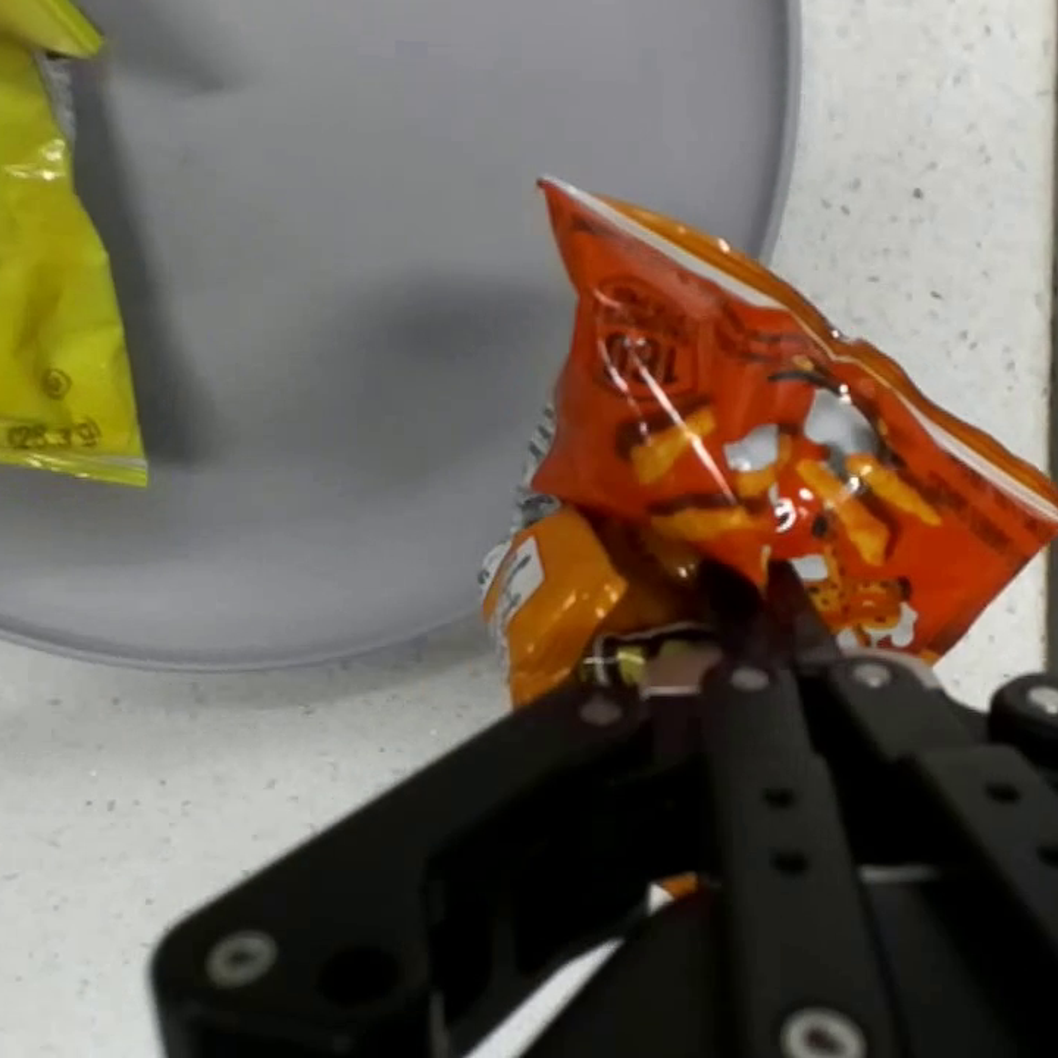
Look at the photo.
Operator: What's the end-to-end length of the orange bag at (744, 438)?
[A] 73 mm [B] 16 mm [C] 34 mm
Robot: [A]
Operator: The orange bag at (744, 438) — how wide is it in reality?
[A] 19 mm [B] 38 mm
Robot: [B]
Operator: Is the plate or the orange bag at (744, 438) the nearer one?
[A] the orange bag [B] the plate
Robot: [A]
